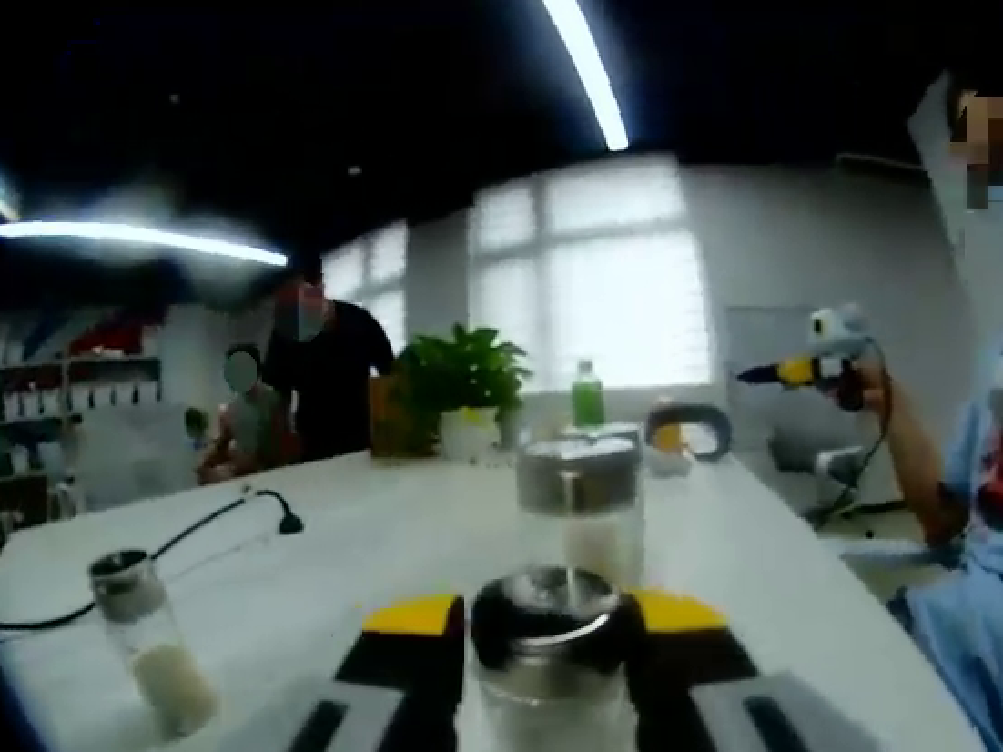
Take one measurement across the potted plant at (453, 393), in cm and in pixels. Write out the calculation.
Real size: about 35.0 cm
Opposite edges: (426, 431), (497, 332)
Apparent size = sqrt((497 - 426)^2 + (431 - 332)^2) = 122 px
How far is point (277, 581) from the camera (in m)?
0.267
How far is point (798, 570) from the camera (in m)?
0.242
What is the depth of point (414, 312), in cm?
301.5
